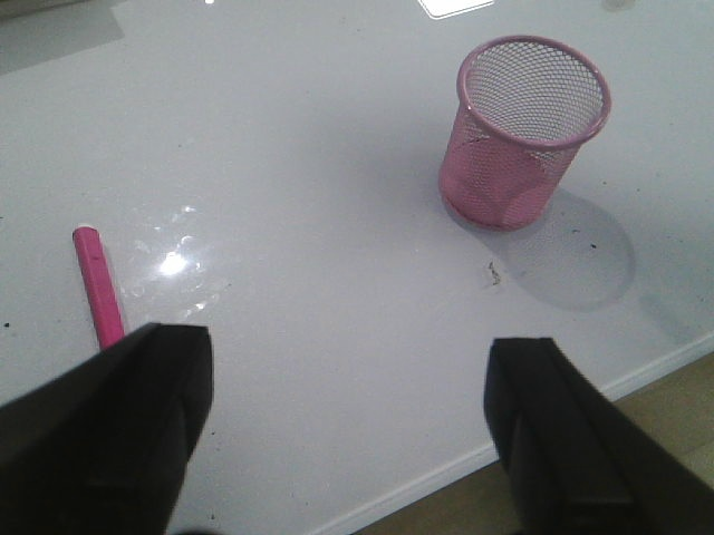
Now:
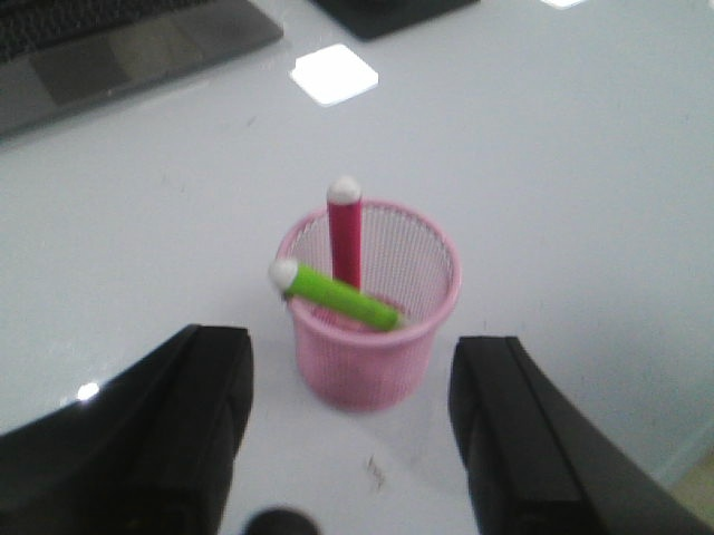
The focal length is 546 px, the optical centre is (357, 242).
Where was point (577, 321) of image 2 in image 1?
[688, 198]
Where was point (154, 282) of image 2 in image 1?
[324, 105]
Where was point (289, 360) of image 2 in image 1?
[430, 183]
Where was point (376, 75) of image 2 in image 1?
out of view
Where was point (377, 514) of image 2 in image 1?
[489, 301]
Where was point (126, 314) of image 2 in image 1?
[301, 126]
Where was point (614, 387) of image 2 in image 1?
[710, 253]
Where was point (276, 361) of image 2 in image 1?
[419, 181]
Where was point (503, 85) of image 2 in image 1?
out of view
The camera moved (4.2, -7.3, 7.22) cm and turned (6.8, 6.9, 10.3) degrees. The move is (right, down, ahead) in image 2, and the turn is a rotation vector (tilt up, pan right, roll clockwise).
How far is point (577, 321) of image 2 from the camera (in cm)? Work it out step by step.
In image 1: (688, 198)
Lens distortion: small
Without the rotation = (688, 198) rotated by (-6.8, -6.9, -10.3) degrees = (595, 215)
Shift in y = 215 - 321 = -106 px
Pixels from centre = 215 - 242 = -27 px
Depth = (focal length * move down - pixels from centre * move ahead) / shift = (546 * (-7.3) - (-27) * 7.22) / (-106) = (-3985.8 - (-194.94)) / (-106) = -3790.86 / (-106) = 35.8 cm
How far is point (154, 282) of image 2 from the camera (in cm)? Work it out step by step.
In image 1: (324, 105)
Lens distortion: small
Without the rotation = (324, 105) rotated by (-6.8, -6.9, -10.3) degrees = (241, 184)
Shift in y = 184 - 282 = -98 px
Pixels from centre = 184 - 242 = -58 px
Depth = (focal length * move down - pixels from centre * move ahead) / shift = (546 * (-7.3) - (-58) * 7.22) / (-98) = (-3985.8 - (-418.76)) / (-98) = -3567.04 / (-98) = 36.4 cm
